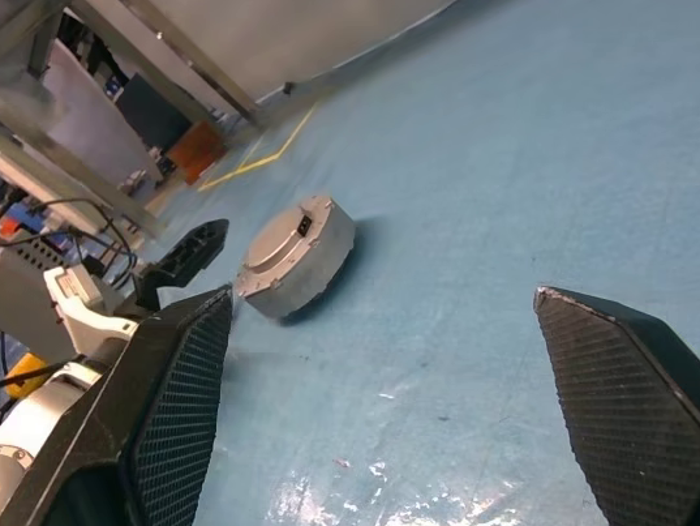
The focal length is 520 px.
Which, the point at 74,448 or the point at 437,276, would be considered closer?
the point at 74,448

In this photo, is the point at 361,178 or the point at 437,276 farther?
the point at 361,178

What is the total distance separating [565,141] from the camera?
292 millimetres

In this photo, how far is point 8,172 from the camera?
884 mm

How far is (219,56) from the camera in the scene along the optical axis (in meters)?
0.925

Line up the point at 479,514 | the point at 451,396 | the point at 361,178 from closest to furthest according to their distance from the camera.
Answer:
the point at 479,514 < the point at 451,396 < the point at 361,178

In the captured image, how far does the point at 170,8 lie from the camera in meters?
0.867

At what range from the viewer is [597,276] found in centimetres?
22.0

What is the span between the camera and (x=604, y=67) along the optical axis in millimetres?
313

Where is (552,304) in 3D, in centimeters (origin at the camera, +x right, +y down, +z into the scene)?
(3.8, 0.8, 9.8)

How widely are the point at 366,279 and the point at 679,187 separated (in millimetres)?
179

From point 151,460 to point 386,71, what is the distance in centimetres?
60.3

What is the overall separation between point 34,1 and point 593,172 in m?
0.947

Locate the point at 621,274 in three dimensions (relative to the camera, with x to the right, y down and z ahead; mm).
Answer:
(109, 5, 212)

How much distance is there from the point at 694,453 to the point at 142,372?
0.070 m

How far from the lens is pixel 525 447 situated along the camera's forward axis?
7.66 inches

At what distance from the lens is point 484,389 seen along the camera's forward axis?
0.734 feet

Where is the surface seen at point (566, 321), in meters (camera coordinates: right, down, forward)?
(0.038, 0.010, 0.094)

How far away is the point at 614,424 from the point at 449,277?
0.202 m

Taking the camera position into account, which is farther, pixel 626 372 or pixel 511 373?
pixel 511 373

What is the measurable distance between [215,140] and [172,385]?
1004 mm

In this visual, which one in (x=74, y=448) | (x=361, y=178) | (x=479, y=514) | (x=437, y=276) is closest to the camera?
(x=74, y=448)

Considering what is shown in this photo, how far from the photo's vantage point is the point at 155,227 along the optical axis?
37.74 inches
